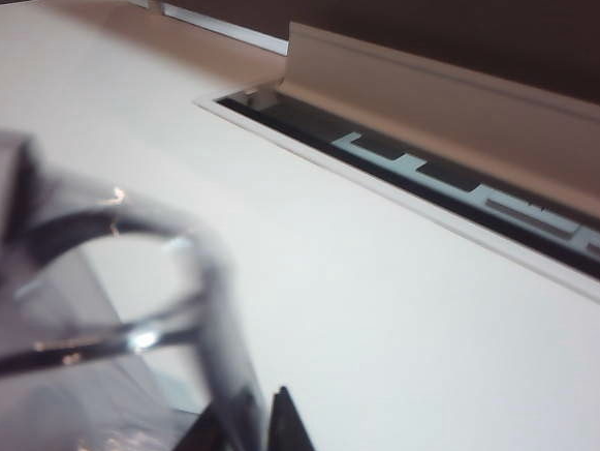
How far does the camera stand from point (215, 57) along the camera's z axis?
0.536 meters

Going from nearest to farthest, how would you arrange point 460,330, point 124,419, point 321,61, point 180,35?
point 124,419 → point 460,330 → point 321,61 → point 180,35

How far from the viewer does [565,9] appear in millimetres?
305

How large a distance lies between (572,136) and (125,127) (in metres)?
0.329

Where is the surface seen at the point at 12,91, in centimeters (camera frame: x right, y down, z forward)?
(-27.0, -12.6, 44.2)

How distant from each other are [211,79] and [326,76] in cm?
12.5

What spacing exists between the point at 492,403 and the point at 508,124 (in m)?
0.213

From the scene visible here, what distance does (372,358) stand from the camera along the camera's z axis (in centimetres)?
20.4

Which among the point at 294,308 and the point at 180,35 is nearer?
the point at 294,308

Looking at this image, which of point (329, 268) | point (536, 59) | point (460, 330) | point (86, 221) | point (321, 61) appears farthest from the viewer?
point (321, 61)

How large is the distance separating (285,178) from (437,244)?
0.113 meters

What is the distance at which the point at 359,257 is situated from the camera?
25.7 cm

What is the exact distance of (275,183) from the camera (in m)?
0.318

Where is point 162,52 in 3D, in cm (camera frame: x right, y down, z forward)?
(-16.0, -20.2, 54.7)

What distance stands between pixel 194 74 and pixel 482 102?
11.44 inches

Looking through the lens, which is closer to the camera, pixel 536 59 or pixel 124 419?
pixel 124 419

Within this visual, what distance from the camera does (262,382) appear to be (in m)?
0.194

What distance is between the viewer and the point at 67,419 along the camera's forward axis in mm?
173

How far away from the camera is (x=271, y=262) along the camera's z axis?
0.253 metres

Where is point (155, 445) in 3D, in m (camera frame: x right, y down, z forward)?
(-0.051, 0.078, 0.167)

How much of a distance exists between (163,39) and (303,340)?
1.644ft

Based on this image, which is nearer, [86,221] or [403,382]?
[403,382]

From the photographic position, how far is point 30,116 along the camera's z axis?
15.65 inches
